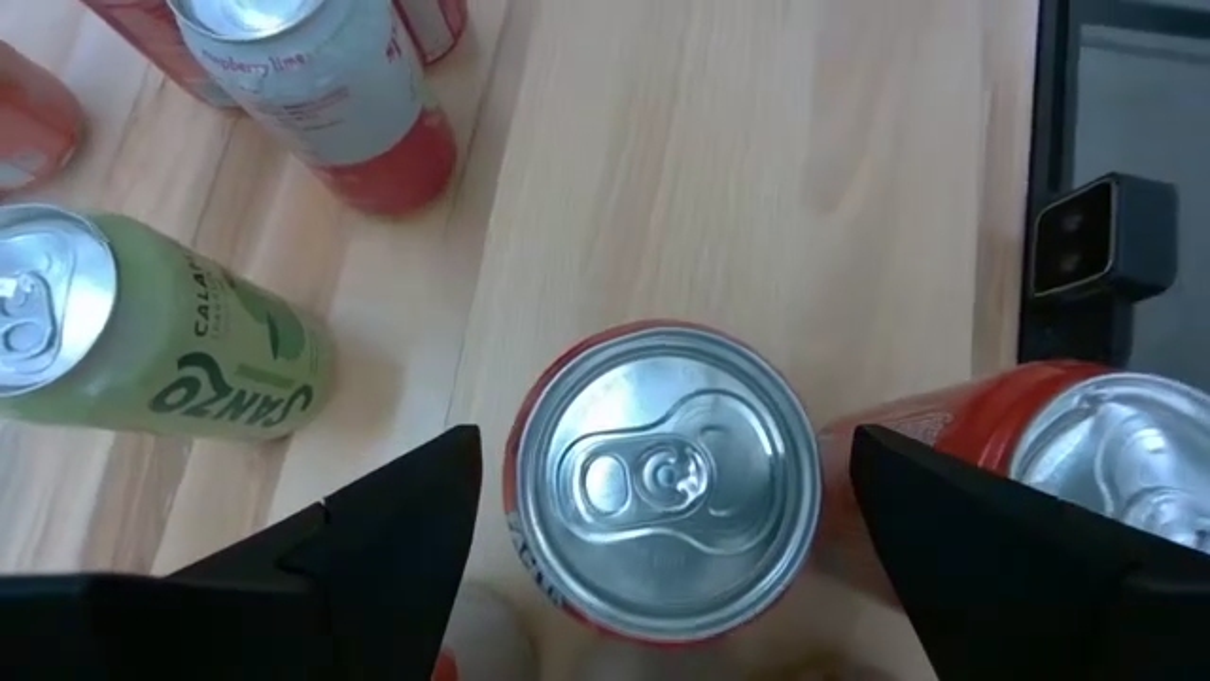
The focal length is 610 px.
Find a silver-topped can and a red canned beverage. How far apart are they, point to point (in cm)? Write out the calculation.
Silver-topped can: at (666, 479), depth ≈ 10.4 cm
Red canned beverage: at (309, 57), depth ≈ 19.6 cm
Gap across the image ≈ 15.8 cm
Depth gap = 19.6 − 10.4 = 9.2 cm
Distance = √(gap across the image² + depth gap²) = √(15.8² + 9.2²) = 18.3 cm
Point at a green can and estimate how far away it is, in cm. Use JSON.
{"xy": [154, 347], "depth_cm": 17.3}
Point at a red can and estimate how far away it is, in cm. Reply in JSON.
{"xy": [40, 106], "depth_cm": 28.2}
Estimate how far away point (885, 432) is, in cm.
10.1
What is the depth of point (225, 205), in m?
0.30
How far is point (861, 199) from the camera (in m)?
0.26
